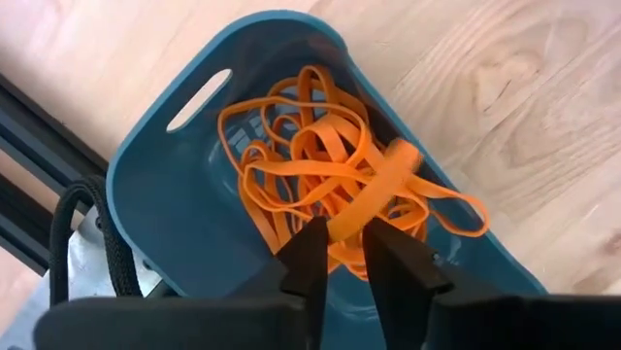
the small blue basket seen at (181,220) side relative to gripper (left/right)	left
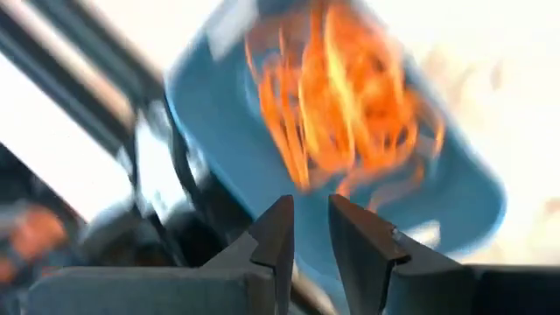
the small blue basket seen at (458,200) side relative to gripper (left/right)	right
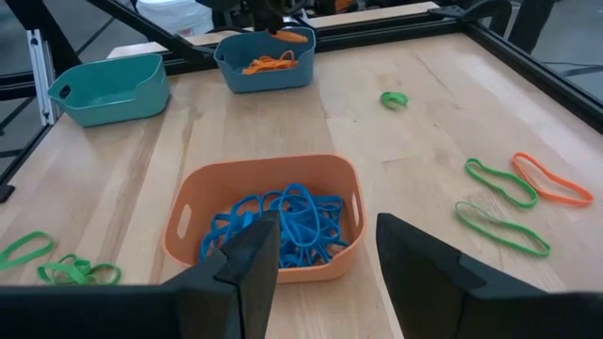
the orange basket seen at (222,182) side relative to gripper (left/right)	left
